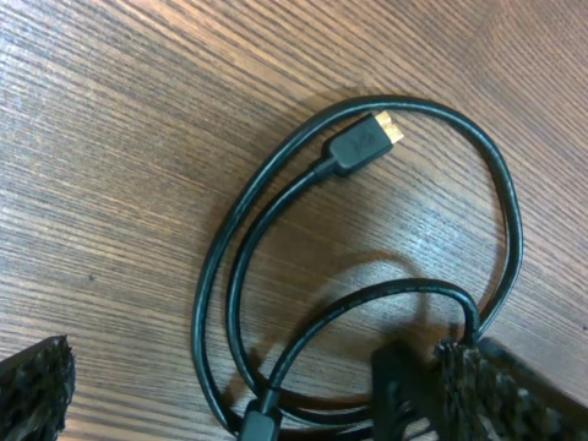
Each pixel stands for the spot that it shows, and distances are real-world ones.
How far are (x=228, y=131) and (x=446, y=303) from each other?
0.444ft

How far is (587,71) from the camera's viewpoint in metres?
0.19

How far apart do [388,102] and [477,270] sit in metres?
0.10

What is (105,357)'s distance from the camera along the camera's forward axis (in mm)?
139

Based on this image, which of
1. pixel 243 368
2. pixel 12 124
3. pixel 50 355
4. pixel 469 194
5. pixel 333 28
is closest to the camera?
pixel 50 355

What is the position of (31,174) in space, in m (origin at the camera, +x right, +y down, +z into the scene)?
(-0.079, -0.014, 0.113)

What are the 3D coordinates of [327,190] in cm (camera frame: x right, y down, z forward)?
(1.3, -1.2, 15.4)

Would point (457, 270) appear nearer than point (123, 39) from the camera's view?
No

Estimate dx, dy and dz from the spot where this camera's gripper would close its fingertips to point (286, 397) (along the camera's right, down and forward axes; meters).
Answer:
(0.004, 0.045, 0.082)

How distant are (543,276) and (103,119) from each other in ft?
0.74

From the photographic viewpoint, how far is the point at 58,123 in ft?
0.37

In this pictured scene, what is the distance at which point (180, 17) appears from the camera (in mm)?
117

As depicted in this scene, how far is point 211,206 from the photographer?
0.14m

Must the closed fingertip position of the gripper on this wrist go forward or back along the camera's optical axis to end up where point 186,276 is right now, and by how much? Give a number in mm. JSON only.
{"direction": "forward", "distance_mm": 47}

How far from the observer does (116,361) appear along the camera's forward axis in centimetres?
14.1

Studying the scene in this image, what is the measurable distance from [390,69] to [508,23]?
2.26 inches

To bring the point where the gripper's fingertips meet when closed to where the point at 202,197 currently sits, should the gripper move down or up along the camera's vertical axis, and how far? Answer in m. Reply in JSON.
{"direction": "up", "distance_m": 0.042}

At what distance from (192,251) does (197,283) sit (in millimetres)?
12

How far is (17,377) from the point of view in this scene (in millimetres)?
72

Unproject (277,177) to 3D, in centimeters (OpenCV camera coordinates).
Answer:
(-0.6, -1.6, 14.4)

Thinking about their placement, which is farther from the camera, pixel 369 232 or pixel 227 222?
pixel 369 232

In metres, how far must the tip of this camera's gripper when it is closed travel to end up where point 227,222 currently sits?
0.06

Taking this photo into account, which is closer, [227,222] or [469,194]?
[227,222]

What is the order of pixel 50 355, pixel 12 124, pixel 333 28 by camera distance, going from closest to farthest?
pixel 50 355
pixel 12 124
pixel 333 28

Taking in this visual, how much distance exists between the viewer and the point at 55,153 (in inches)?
4.50

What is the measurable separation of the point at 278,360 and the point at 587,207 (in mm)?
180

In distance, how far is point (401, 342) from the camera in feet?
0.58
